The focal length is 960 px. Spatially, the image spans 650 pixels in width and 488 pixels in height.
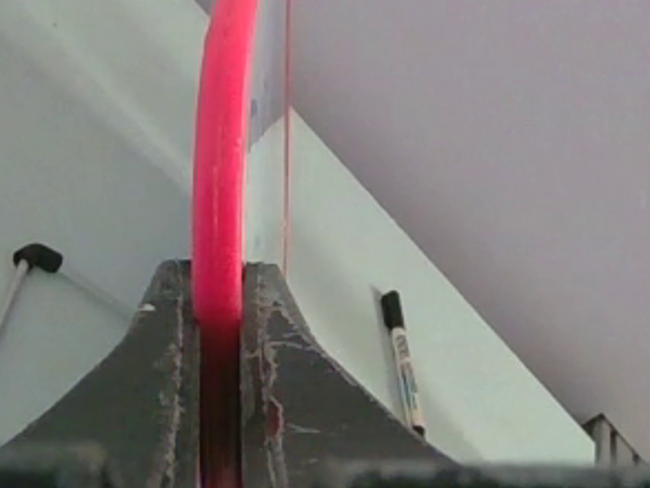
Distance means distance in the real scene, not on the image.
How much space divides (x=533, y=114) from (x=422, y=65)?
105 mm

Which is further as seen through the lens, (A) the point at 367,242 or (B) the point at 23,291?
(A) the point at 367,242

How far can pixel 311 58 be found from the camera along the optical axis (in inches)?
34.59

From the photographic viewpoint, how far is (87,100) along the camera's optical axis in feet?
1.955

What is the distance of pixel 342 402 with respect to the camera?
92mm

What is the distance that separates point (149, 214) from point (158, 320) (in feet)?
1.504

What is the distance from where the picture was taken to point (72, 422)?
0.085m

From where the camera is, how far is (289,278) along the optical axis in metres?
0.641

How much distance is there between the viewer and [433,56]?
85.0cm

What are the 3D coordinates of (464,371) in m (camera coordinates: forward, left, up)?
(0.764, -0.106, -0.097)

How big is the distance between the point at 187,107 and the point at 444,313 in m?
0.281

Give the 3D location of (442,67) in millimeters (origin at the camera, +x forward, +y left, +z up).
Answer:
(851, -102, 157)

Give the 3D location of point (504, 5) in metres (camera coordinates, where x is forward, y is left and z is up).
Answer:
(0.824, -0.153, 0.206)

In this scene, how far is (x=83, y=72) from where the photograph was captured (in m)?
0.619

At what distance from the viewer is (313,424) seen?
8.5 cm

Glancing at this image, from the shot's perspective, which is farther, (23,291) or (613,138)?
(613,138)

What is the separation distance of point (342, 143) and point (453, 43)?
0.136 m

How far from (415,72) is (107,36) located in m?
0.298

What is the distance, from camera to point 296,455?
0.078 metres

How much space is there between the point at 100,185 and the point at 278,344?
45.9 centimetres
